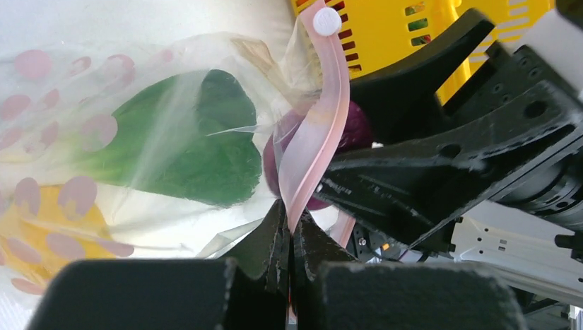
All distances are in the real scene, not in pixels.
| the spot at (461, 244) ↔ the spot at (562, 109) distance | 0.437 meters |
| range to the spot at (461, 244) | 0.493 meters |
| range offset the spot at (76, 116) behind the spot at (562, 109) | 0.170 meters |
